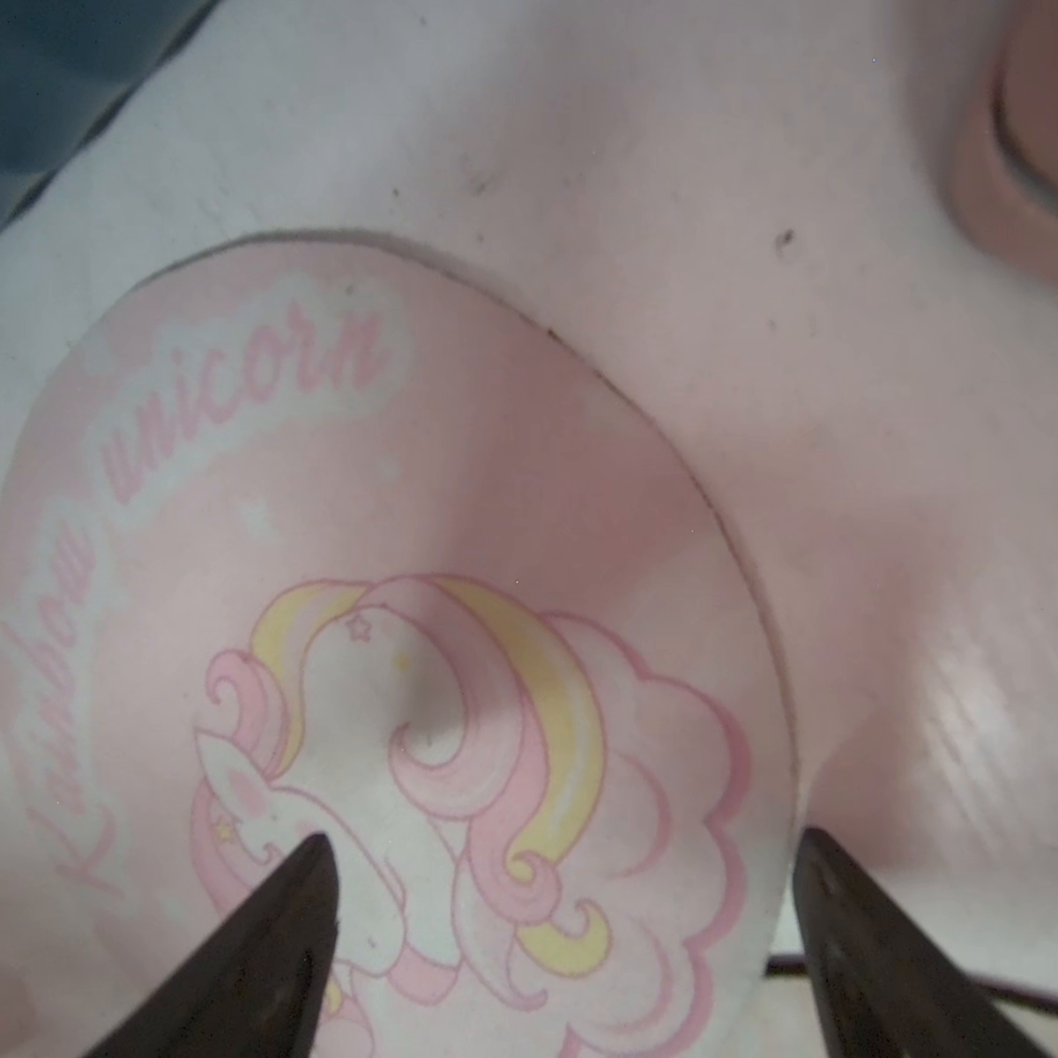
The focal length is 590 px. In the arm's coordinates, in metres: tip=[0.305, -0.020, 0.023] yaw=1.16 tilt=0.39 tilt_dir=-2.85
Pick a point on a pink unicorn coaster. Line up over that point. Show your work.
Pink unicorn coaster: pixel (373, 604)
Spot straight below the gripper: (592, 819)
Gap right in the picture ≈ -0.042 m
Gap up in the picture ≈ 0.034 m
Picture right, in the arm's axes = (cos(yaw), sin(yaw)) = (cos(1.16), sin(1.16)) = (0.399, 0.917)
Picture up, in the arm's axes = (-sin(yaw), cos(yaw)) = (-0.917, 0.399)
Move = gap right × picture right + gap up × picture up = -0.042 × (0.399, 0.917) + 0.034 × (-0.917, 0.399) = (-0.048, -0.025) m
New position = tip + move = (0.305, -0.020) + (-0.048, -0.025) = (0.257, -0.045) m
Length of the move = √((-0.048)² + (-0.025)²) = 0.054 m
Lined up before the move (within 0.02 m)? 0.054 ≥ 0.02, so no
